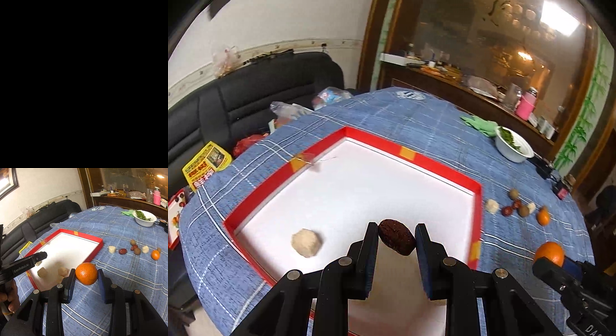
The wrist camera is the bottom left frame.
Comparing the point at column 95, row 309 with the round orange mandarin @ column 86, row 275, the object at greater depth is the point at column 95, row 309.
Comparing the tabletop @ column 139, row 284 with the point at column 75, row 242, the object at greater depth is the point at column 75, row 242.
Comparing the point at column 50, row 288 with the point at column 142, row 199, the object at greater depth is the point at column 142, row 199.
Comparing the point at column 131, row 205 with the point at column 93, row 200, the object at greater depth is the point at column 93, row 200.
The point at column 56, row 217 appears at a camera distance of 115.3cm.
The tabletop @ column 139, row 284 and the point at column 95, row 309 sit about 12.0cm from each other.
